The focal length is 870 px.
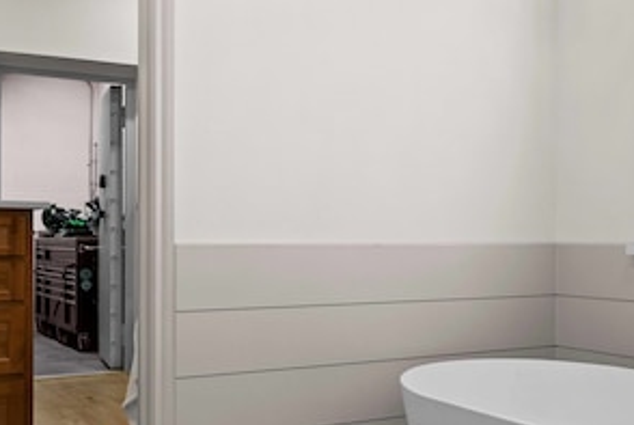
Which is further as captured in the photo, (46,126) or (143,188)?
(46,126)

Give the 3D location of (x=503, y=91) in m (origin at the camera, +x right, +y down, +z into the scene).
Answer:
(0.61, -0.39, 2.80)

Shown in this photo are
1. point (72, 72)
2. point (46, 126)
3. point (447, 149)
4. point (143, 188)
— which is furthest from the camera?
point (46, 126)

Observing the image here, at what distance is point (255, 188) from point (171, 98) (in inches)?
12.8

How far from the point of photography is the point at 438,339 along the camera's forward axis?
2.61 meters

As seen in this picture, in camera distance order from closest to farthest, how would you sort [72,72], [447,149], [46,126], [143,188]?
1. [143,188]
2. [447,149]
3. [72,72]
4. [46,126]

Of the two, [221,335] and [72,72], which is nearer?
[221,335]

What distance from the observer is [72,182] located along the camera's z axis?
27.2 ft

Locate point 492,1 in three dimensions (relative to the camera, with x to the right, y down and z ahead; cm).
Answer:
(56, -67, 279)

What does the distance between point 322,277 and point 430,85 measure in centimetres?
70

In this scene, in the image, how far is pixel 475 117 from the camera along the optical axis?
8.98 ft

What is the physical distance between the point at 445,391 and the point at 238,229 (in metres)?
0.70

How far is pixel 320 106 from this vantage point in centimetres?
247

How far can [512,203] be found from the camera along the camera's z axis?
280 cm

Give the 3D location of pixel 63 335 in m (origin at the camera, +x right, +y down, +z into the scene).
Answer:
(-1.97, 0.97, 6.83)

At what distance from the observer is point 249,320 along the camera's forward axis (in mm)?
2326

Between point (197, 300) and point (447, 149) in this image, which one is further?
point (447, 149)

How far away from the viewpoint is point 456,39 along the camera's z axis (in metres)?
2.71

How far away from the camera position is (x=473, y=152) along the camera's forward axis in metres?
2.73

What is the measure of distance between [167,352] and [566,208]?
4.66 feet

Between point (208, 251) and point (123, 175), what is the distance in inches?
137

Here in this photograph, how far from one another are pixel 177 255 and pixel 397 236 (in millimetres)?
682

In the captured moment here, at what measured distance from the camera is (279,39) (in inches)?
95.1
